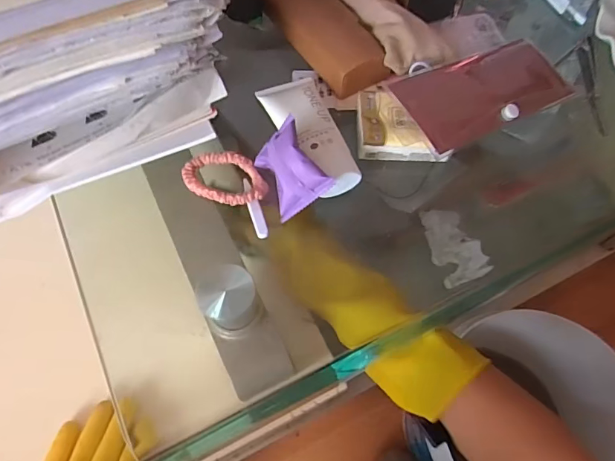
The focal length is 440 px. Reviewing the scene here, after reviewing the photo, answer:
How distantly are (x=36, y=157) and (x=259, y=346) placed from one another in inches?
8.41

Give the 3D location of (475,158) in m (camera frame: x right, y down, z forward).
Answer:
(0.243, -0.105, 0.634)

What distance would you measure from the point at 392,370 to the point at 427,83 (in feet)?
0.791

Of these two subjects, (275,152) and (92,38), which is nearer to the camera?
(92,38)

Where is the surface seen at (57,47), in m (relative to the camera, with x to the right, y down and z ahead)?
(-0.132, -0.097, 0.233)

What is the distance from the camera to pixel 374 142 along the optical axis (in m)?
0.345

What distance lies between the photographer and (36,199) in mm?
344

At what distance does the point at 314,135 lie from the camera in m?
0.344

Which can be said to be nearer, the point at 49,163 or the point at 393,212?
the point at 49,163

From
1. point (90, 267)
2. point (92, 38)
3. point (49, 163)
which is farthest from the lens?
point (90, 267)

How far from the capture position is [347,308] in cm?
41.4

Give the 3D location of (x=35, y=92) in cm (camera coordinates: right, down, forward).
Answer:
(-15.2, -7.7, 24.5)

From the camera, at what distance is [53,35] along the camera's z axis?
0.750ft

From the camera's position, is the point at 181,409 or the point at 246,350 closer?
the point at 246,350

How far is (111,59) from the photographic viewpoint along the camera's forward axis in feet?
0.814

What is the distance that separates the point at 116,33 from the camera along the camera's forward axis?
0.788 ft

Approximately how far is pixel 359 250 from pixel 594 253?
1.526 feet

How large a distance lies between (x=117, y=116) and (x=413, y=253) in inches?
18.36

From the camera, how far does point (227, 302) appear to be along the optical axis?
321 mm

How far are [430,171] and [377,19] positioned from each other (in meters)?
0.288

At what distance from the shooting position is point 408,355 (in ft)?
1.162

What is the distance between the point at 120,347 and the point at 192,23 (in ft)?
0.993

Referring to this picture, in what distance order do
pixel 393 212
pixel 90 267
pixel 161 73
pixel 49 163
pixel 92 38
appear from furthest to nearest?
1. pixel 393 212
2. pixel 90 267
3. pixel 49 163
4. pixel 161 73
5. pixel 92 38
